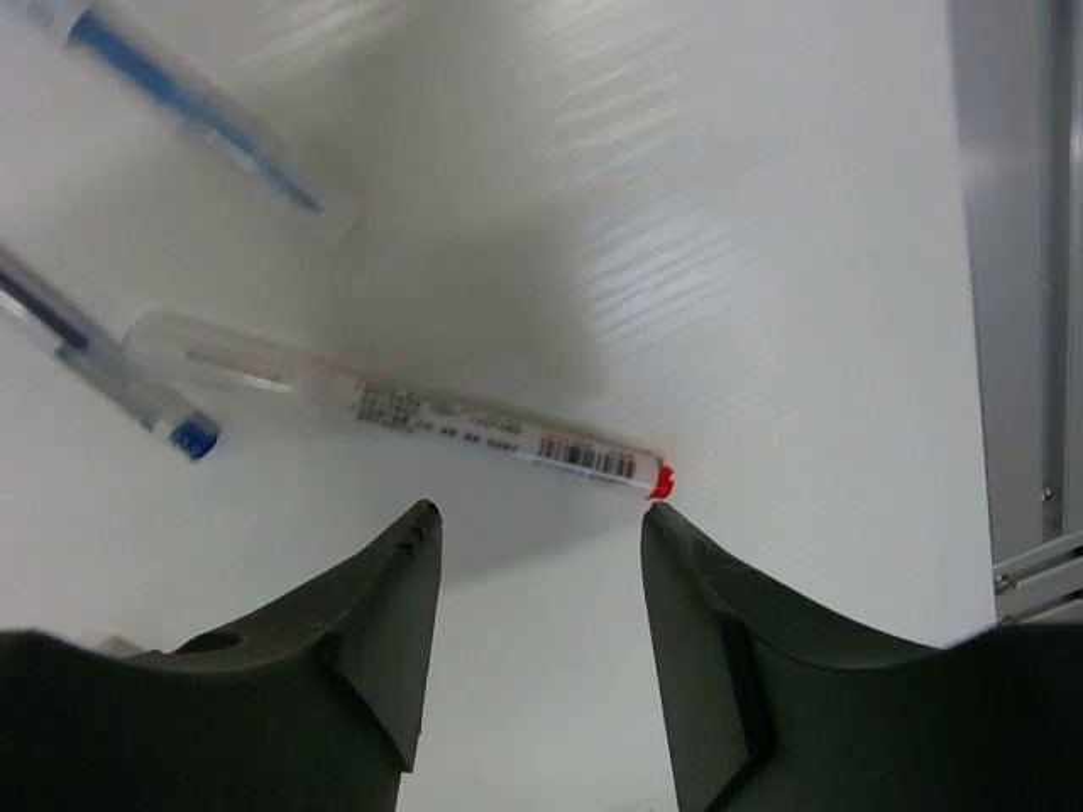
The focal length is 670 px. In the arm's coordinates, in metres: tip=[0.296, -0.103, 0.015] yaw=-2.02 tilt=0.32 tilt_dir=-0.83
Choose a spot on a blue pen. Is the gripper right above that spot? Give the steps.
Blue pen: at (132, 63)
Going straight down, the gripper lands at: (528, 448)
Error right in the image ~ -0.069 m
Error up in the image ~ 0.089 m
Image right, in the arm's axes = (cos(yaw), sin(yaw)) = (cos(-2.02), sin(-2.02)) = (-0.434, -0.901)
Image up, in the arm's axes = (-sin(yaw), cos(yaw)) = (0.901, -0.434)
Move = error right * image right + error up * image up = -0.069 * (-0.434, -0.901) + 0.089 * (0.901, -0.434) = (0.110, 0.024) m
Goal = tip + move = (0.296, -0.103) + (0.110, 0.024) = (0.406, -0.079) m
Length of the move = sqrt(0.110**2 + 0.024**2) = 0.113 m
Lined up (within 0.02 m)? 0.113 >= 0.02, so no
